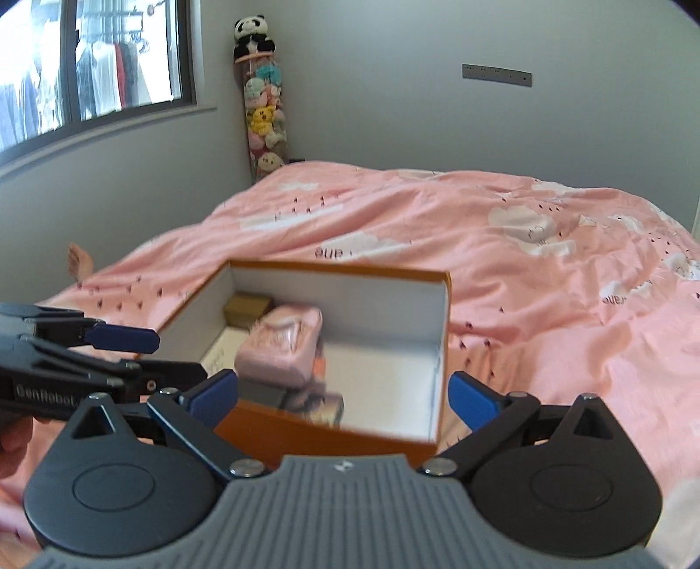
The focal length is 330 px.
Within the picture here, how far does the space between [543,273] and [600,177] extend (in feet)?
4.935

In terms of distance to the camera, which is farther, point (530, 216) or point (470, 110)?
point (470, 110)

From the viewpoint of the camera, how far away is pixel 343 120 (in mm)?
1810

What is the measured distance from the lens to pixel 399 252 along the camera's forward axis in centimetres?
49.3

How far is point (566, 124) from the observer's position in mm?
1273

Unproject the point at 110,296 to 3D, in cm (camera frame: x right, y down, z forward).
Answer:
(-41.3, -0.6, 43.7)

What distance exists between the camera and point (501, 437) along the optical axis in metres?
0.067

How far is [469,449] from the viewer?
0.064 m

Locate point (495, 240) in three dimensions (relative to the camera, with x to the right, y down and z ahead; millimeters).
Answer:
(212, -91, 449)

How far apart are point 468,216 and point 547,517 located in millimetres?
526

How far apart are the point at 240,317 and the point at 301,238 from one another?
24.8 centimetres

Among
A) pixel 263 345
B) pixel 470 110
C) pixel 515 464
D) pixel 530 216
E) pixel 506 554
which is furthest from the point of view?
pixel 470 110

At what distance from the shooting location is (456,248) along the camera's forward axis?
46.2 cm

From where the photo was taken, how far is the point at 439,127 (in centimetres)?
177.1

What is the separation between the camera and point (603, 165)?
1.234 meters

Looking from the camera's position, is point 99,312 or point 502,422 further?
point 99,312

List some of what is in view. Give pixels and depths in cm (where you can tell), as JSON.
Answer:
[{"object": "gold box", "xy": [247, 309], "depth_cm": 40.8}, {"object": "orange box", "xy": [350, 269]}, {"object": "window", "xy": [87, 66]}, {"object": "small pink backpack", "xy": [282, 346], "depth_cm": 33.9}, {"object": "pink quilt", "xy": [503, 245], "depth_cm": 43.7}]
